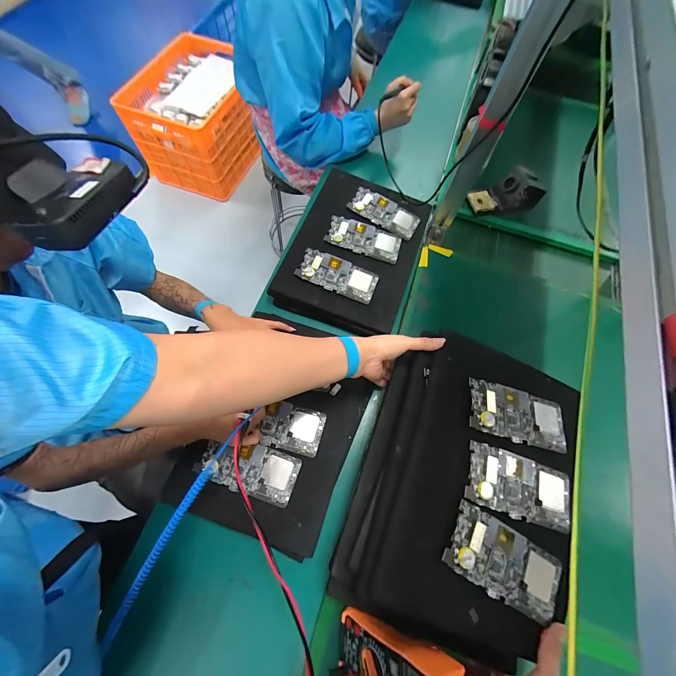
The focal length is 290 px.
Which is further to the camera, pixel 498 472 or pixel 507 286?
pixel 507 286

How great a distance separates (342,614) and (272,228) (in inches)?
56.52

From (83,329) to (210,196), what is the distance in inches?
59.05

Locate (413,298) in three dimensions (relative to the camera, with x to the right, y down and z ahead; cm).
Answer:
(15.4, -8.1, 59.5)

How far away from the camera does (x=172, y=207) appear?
4.455 ft

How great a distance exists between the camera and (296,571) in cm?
43.6

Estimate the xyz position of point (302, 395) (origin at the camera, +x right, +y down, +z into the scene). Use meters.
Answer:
(-0.061, 0.100, 0.507)

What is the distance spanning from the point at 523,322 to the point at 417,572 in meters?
0.503

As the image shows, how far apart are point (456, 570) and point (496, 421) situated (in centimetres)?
18.1

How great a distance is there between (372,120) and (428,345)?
0.559 meters

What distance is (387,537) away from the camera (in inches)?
13.40

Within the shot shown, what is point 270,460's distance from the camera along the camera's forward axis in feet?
1.532

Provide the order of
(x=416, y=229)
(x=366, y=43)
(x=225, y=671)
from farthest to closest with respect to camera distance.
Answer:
(x=366, y=43) > (x=416, y=229) > (x=225, y=671)

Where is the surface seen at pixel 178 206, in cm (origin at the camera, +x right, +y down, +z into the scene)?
(-74.9, -61.7, 136.5)

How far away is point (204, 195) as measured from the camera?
1449 mm

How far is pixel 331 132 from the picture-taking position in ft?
2.218

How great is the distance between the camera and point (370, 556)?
33.7 cm

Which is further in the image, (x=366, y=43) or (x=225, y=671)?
(x=366, y=43)

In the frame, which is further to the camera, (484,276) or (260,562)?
(484,276)

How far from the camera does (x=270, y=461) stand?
46.7 cm

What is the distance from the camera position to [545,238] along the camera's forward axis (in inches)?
25.28

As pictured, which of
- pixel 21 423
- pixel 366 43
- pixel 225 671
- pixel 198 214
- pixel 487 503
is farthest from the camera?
pixel 198 214

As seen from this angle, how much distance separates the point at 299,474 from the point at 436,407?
0.241 meters
